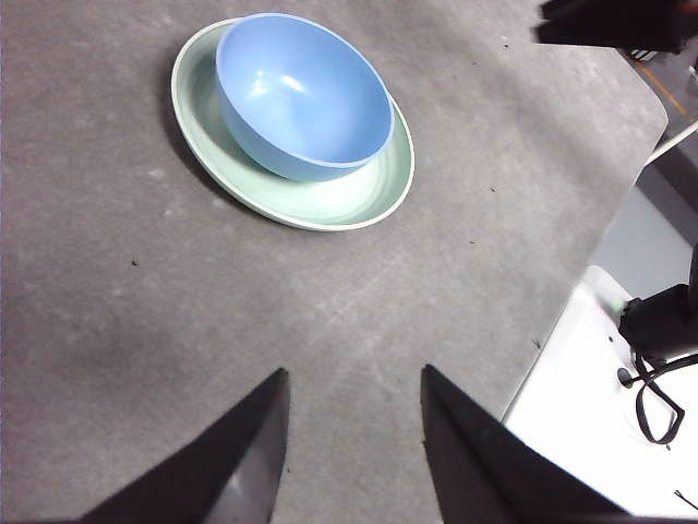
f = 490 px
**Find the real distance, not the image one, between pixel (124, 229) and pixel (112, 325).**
Somewhere around 6.3 cm.

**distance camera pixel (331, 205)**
Depth: 39.2 cm.

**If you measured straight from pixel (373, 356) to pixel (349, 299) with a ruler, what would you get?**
Around 4.5 cm, point to point.

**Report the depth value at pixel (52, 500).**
About 23.7 cm.

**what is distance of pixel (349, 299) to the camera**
Around 36.7 cm.

